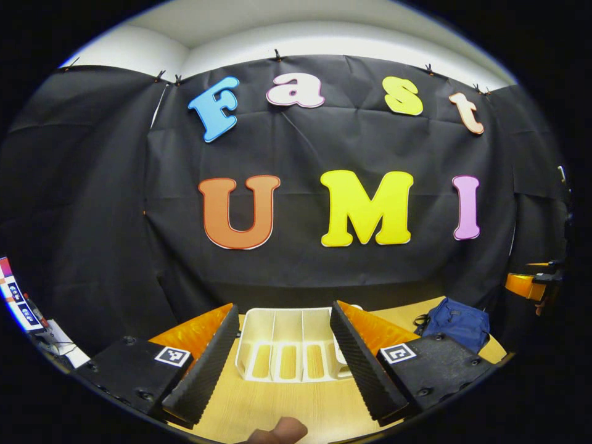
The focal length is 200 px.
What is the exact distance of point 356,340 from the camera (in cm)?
8.5

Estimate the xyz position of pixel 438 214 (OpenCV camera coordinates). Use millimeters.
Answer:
(517, -34, 567)

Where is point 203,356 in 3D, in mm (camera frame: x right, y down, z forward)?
(-44, 75, 66)

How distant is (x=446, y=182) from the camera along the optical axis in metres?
0.548

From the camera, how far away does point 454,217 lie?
0.555 metres

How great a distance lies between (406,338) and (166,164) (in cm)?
81.8

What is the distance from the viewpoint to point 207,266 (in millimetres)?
632

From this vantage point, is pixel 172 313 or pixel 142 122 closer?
pixel 142 122

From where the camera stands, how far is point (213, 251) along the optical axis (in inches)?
24.52

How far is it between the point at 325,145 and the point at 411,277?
60.6cm

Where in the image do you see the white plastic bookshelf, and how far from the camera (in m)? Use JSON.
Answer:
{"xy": [288, 345], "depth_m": 0.484}

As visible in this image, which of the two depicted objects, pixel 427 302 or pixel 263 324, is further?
pixel 427 302

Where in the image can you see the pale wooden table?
(288, 407)

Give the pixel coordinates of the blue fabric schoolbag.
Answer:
(458, 324)

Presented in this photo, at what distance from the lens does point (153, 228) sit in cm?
60.6

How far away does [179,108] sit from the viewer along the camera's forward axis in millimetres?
577

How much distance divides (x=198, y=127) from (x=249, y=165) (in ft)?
0.962

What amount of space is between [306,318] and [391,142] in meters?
0.675

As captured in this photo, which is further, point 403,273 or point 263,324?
point 403,273

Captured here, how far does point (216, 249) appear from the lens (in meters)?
0.621
